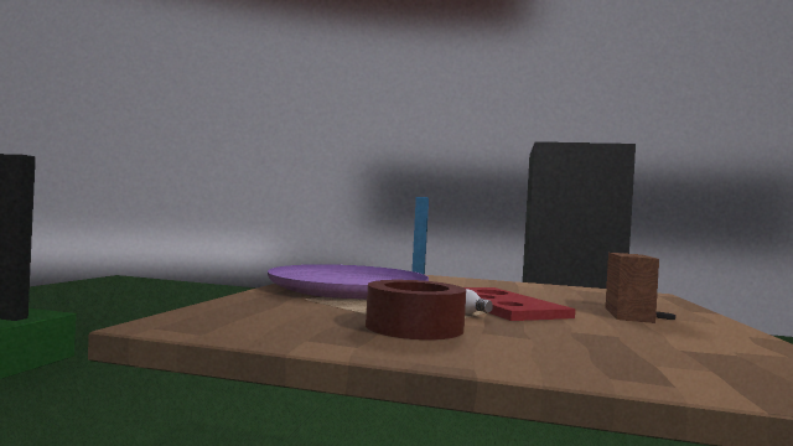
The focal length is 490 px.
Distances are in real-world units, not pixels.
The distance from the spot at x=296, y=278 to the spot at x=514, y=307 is 0.416 m.
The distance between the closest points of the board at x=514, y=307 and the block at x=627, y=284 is 0.065 m.
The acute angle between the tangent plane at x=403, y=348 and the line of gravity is 90°.
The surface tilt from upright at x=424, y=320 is 0°.
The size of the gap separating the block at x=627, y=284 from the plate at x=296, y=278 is 0.283 m.
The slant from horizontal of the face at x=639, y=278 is 90°.
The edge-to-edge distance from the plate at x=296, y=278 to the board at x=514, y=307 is 0.022 m.
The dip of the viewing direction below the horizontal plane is 1°.
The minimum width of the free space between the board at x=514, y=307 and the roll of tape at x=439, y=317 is 0.088 m.
